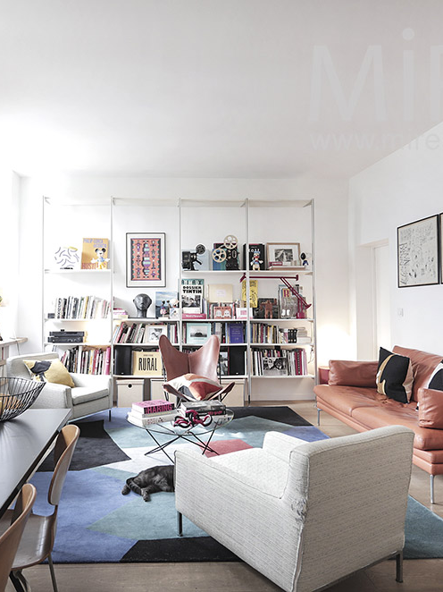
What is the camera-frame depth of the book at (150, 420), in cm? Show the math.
Opposite edges: (127, 418), (172, 419)
True size parallel to the image plane ≈ 34.1 cm
Size in the image = √((172 − 127)² + (419 − 418)²) = 45 px
Focal length ≈ 470 px
Distance from the camera = focal length × true size / size in the image = 470 × 34.1 / 45 = 356.2 cm
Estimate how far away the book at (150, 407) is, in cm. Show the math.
Opposite edges: (131, 409), (173, 405)
True size parallel to the image plane ≈ 31.3 cm
Size in the image = √((173 − 131)² + (409 − 405)²) = 42 px
Distance from the camera = focal length × true size / size in the image = 470 × 31.3 / 42 = 350.3 cm
